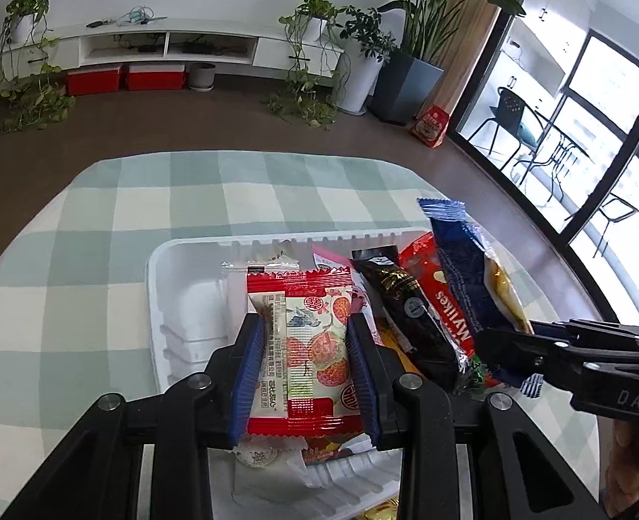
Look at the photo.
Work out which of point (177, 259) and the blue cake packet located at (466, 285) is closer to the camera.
the blue cake packet located at (466, 285)
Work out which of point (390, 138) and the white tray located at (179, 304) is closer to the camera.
the white tray located at (179, 304)
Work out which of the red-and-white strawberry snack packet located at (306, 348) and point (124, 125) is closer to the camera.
the red-and-white strawberry snack packet located at (306, 348)
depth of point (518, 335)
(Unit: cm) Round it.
roughly 13 centimetres
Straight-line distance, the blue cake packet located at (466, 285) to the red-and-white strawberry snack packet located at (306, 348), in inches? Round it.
roughly 4 inches
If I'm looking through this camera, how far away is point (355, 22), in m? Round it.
roughly 1.54 metres
